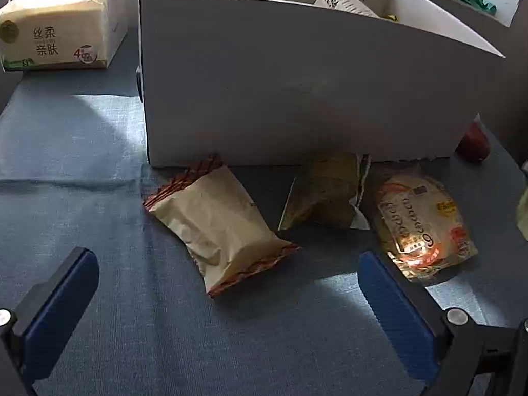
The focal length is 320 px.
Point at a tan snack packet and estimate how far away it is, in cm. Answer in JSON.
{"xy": [220, 218], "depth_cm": 16.8}
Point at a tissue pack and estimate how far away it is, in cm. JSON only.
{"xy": [57, 30], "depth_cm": 25.7}
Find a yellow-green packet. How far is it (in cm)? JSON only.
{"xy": [325, 193], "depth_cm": 17.5}
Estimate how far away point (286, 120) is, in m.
0.194
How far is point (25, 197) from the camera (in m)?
0.179
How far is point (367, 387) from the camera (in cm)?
12.0
